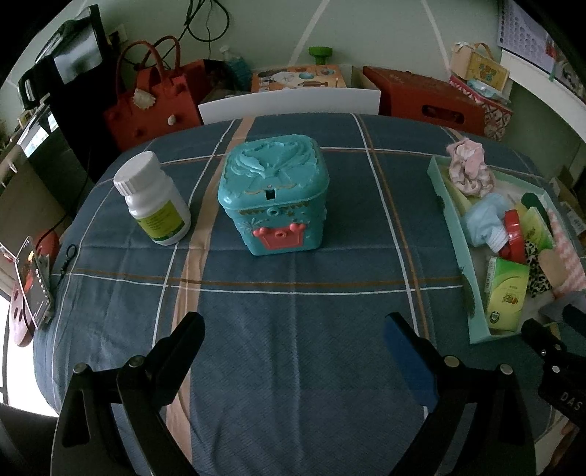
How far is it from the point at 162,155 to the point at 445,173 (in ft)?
1.53

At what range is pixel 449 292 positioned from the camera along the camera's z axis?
0.17 metres

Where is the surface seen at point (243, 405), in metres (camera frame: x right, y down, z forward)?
(-0.037, 0.118, 0.143)

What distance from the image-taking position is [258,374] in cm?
15.6

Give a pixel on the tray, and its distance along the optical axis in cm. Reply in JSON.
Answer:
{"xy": [454, 223], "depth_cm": 19.0}

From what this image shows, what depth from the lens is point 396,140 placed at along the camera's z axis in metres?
0.31

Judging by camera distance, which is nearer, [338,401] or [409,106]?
[338,401]

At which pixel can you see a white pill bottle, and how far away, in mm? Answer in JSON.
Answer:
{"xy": [154, 200], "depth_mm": 184}

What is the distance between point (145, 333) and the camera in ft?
0.58

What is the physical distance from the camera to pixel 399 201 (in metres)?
0.23

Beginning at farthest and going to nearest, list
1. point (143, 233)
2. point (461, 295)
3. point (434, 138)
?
point (434, 138), point (143, 233), point (461, 295)

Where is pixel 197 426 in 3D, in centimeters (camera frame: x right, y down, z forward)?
(-7.7, 14.2, 13.1)

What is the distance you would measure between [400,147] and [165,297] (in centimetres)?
37.7

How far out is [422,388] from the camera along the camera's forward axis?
6.2cm

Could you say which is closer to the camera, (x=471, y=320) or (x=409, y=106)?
(x=471, y=320)

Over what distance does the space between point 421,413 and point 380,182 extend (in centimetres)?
25.1

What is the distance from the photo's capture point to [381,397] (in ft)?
0.45

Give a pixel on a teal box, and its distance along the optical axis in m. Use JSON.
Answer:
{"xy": [275, 194], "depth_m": 0.144}

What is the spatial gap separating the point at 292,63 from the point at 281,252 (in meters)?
0.69

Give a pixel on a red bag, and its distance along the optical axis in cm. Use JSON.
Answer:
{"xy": [150, 106], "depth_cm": 38.8}

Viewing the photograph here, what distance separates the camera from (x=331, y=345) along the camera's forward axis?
164 millimetres
